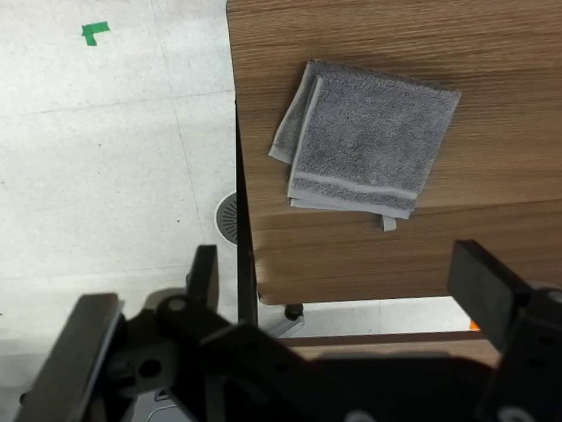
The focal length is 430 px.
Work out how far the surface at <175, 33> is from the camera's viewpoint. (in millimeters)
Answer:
1168
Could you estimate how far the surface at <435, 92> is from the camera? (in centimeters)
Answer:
51.8
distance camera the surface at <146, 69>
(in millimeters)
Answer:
1218
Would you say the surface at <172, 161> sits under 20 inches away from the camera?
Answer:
No.
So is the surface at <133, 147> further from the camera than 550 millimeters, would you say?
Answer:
Yes.
